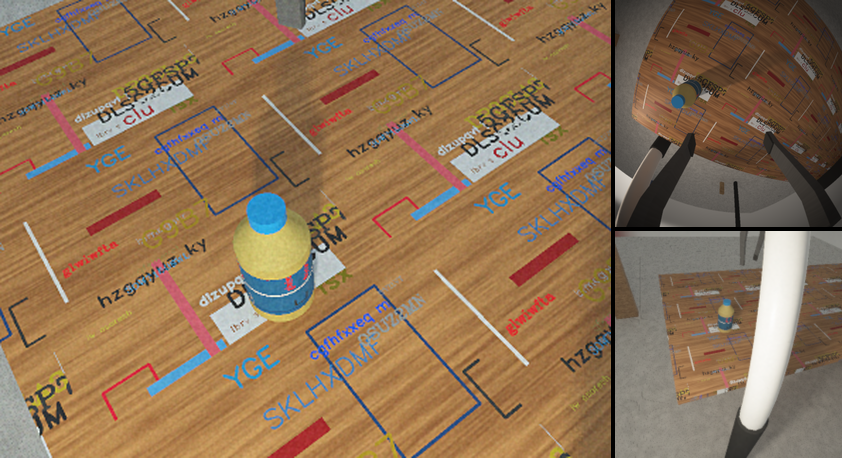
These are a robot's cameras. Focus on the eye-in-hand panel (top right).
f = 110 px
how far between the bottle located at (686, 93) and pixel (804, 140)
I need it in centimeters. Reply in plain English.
A string stretched from the bottle located at (686, 93) to pixel (804, 140) would measure 59.6 cm.
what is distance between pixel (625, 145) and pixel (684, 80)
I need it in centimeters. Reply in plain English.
The distance from pixel (625, 145) to pixel (684, 80) is 261.3 cm.
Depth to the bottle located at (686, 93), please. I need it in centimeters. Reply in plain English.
The estimated depth of the bottle located at (686, 93) from the camera is 23.5 cm.
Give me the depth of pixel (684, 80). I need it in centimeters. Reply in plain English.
As far as I can tell, pixel (684, 80) is 32.7 cm from the camera.
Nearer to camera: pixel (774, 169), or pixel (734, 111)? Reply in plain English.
Between pixel (734, 111) and pixel (774, 169), the nearer to the camera turns out to be pixel (734, 111).
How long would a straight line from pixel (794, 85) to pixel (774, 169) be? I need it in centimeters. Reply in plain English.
As the crow flies, pixel (794, 85) to pixel (774, 169) is 50.6 cm.
